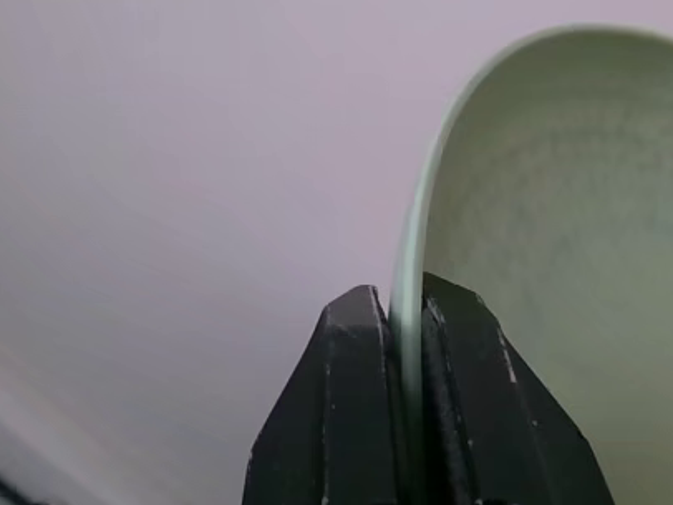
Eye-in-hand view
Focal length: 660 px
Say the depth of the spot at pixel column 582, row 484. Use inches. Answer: 2.4 inches.
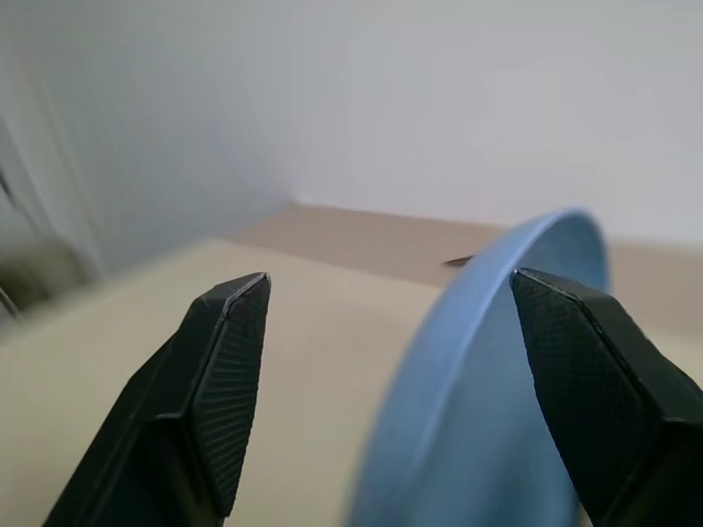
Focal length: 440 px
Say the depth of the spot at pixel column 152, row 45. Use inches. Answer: 33.3 inches.
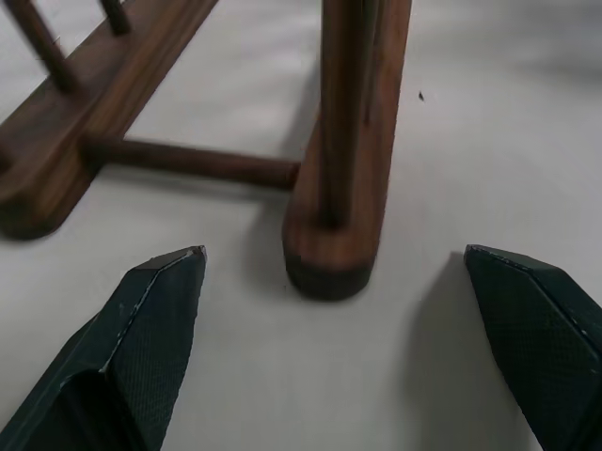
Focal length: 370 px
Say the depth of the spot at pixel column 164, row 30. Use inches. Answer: 6.2 inches.
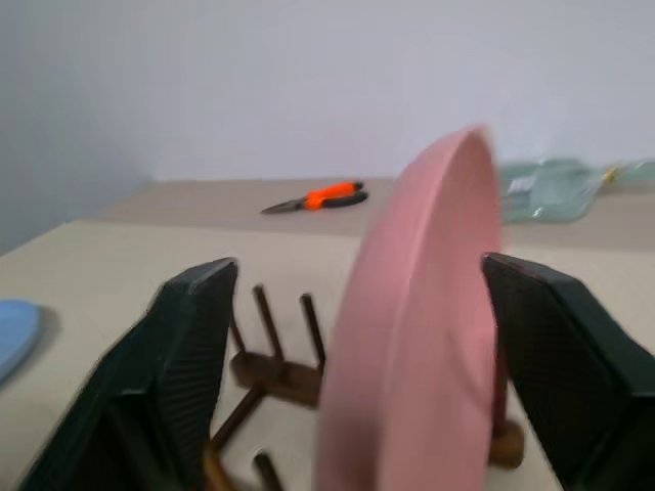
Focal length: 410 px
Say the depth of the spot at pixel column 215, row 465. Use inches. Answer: 9.7 inches.
